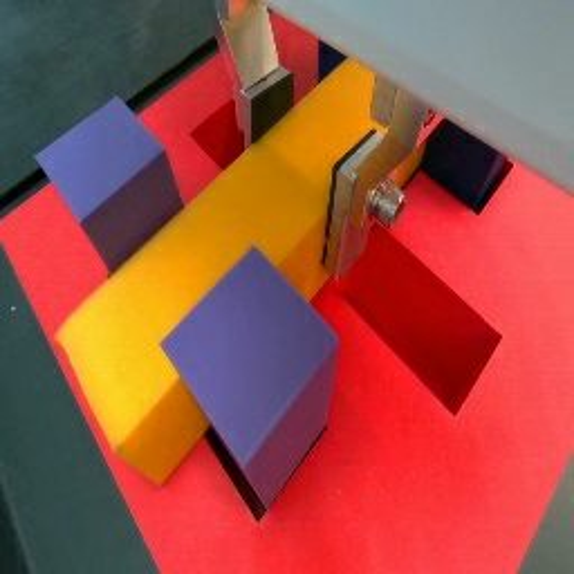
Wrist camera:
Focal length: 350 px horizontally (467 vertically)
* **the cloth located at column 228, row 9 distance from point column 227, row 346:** no cloth in view
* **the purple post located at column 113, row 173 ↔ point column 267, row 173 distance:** 5 cm
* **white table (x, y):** not in view
